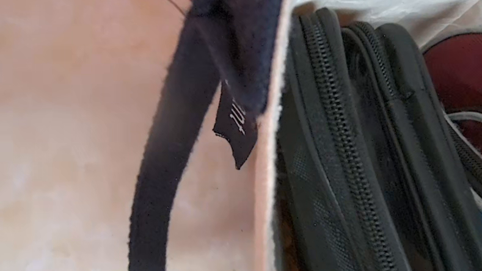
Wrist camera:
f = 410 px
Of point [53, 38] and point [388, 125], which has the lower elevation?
point [53, 38]
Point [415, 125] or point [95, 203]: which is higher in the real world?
point [415, 125]
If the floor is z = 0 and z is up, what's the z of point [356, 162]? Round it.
approximately 20 cm
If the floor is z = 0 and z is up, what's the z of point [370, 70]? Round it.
approximately 19 cm
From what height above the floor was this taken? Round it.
approximately 30 cm
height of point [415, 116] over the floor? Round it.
approximately 20 cm
